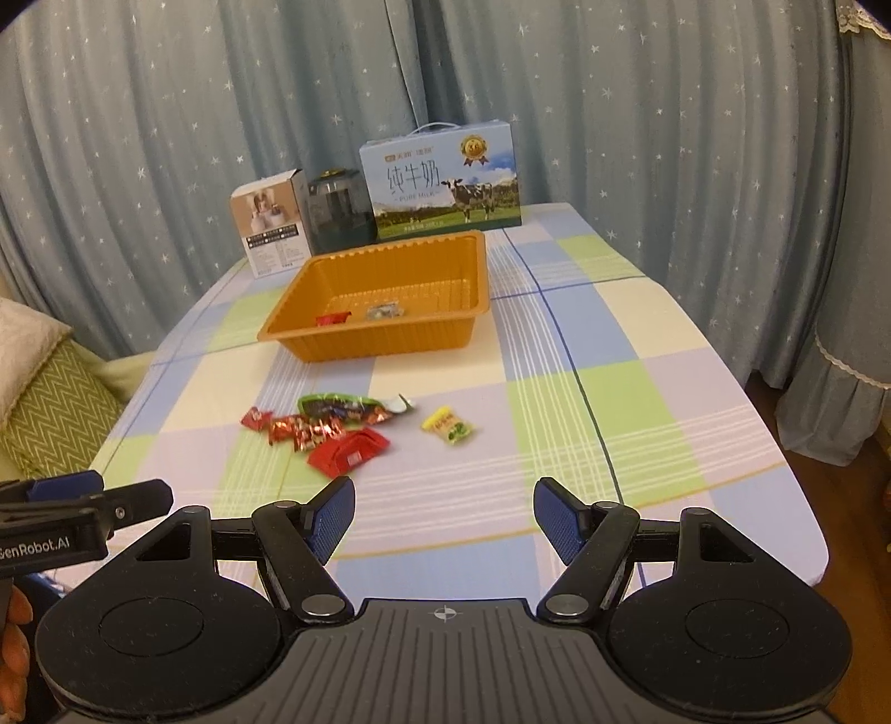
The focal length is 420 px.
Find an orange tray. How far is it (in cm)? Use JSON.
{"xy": [437, 277], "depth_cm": 59.8}
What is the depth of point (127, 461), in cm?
41.6
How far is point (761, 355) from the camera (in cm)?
118.1
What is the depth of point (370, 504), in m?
0.333
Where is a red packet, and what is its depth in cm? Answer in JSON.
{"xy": [344, 453], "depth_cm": 35.4}
